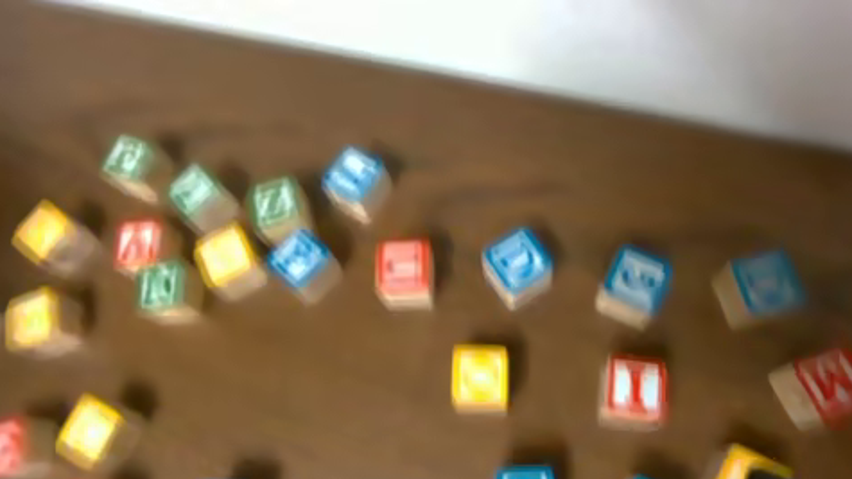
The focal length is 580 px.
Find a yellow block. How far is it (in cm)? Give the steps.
Location: (478, 359)
Edges: (480, 347), (480, 408)
Apparent size = 408 - 347 = 61 px
Real size: about 3.3 cm
Distance from the camera = focal length * real size / apparent size = 580 * 3.3 / 61 = 31.4 cm
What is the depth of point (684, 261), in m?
0.348
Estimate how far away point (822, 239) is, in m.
0.340
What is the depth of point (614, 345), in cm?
34.1
